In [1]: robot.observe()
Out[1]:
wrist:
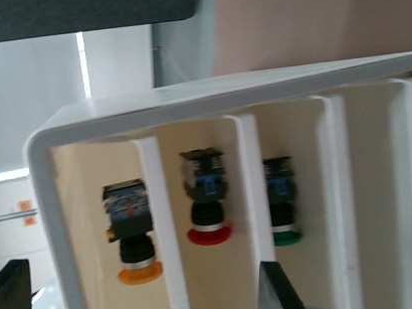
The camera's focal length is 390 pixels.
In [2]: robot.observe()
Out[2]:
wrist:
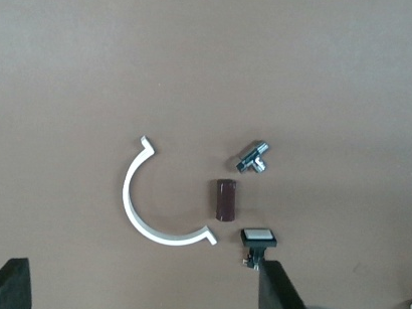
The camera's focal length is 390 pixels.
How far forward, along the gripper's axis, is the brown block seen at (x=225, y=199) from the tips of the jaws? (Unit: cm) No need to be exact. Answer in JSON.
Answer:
{"estimate_cm": 43}
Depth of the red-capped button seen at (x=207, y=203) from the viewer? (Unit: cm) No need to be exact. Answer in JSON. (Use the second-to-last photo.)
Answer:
{"estimate_cm": 33}
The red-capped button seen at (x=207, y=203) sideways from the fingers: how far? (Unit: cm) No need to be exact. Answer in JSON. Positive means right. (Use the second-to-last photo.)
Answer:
{"right_cm": 4}
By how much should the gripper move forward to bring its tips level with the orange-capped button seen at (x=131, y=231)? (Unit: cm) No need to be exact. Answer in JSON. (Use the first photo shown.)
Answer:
{"estimate_cm": 14}
